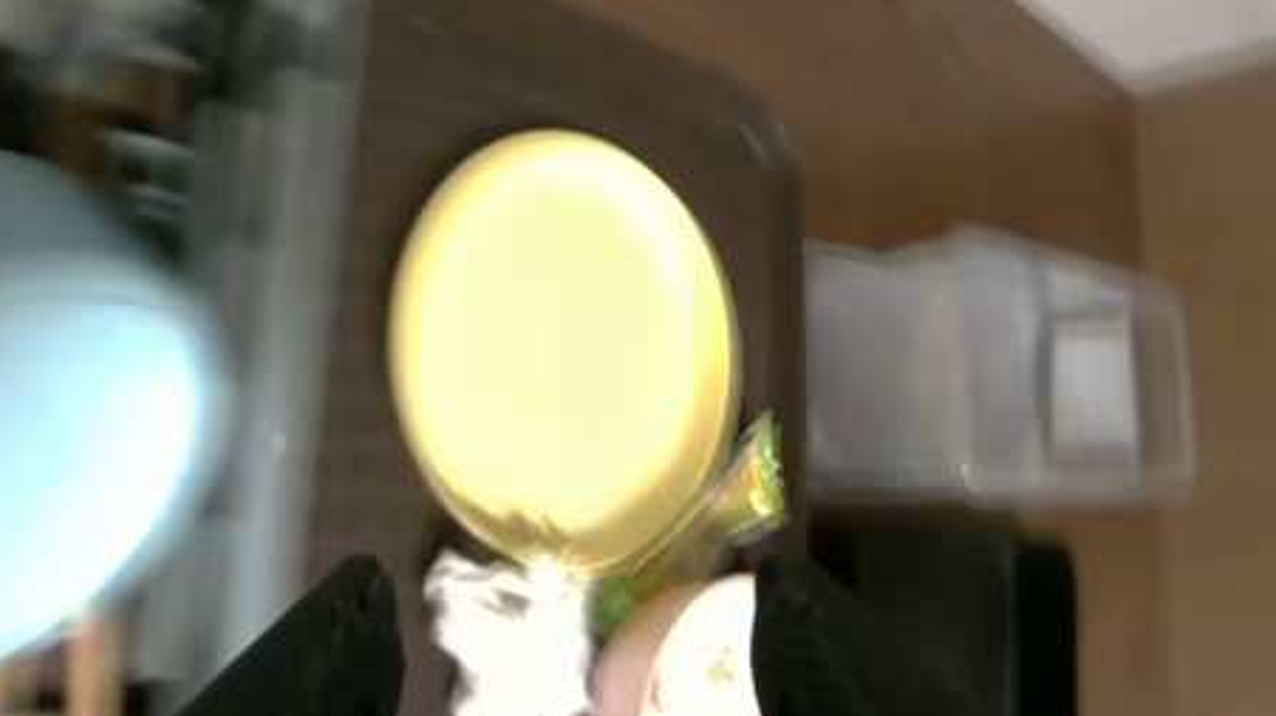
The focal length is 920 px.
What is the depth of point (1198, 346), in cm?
87.6
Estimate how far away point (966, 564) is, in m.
0.604
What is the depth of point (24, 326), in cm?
17.7
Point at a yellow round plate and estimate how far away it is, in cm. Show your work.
Position in the image: (561, 318)
Edges: (563, 131), (563, 558)
Size in the image = 558 - 131 = 427 px
Physical size ≈ 18.3 cm
Distance from the camera = focal length · physical size / size in the image = 920 · 18.3 / 427 = 39.4 cm
